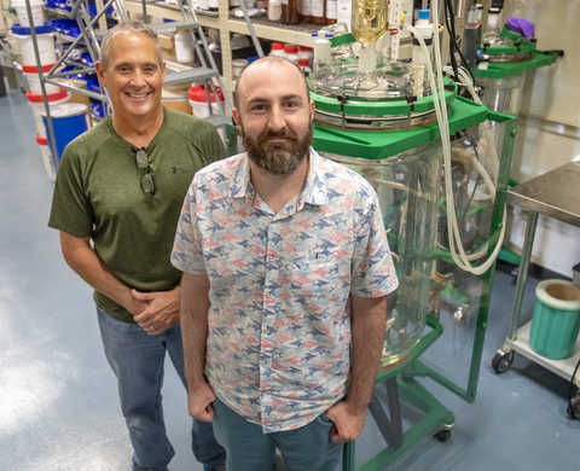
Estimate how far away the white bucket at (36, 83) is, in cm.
385.9
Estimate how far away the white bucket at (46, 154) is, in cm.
391.2
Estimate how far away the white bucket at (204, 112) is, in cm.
321.7
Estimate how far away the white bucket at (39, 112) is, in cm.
385.2
